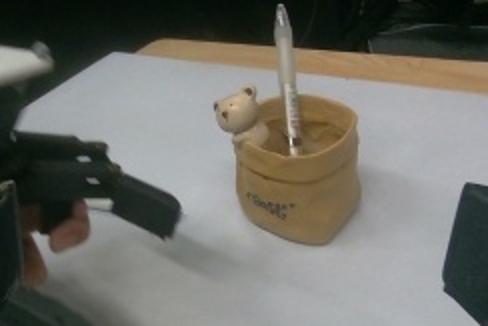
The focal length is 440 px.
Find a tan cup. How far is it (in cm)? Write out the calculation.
Pixel: (299, 191)
Opposite edges: (237, 170), (357, 170)
Size in the image = 357 - 237 = 120 px
Physical size ~ 7.5 cm
Distance = focal length * physical size / size in the image = 440 * 7.5 / 120 = 27.5 cm
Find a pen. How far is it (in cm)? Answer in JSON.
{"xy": [283, 39], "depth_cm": 29.1}
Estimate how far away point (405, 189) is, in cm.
31.1
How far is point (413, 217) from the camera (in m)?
0.290
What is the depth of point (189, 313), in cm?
27.6
